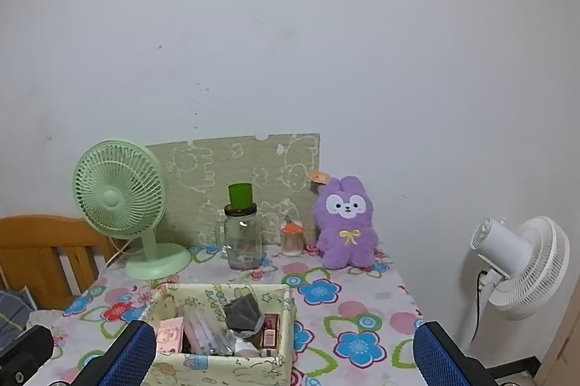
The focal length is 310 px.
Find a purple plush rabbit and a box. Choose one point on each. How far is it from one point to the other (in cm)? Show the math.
Purple plush rabbit: pixel (343, 209), depth ≈ 67.6 cm
Box: pixel (234, 382), depth ≈ 31.7 cm
Difference in the image plane ≈ 28.9 cm
Depth difference = 67.6 - 31.7 = 35.9 cm
Straight-line distance = sqrt(difference in the image plane^2 + depth difference^2) = sqrt(28.9^2 + 35.9^2) = 46.1 cm
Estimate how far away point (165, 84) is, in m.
0.666
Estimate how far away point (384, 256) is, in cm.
71.6
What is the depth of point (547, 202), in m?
0.740
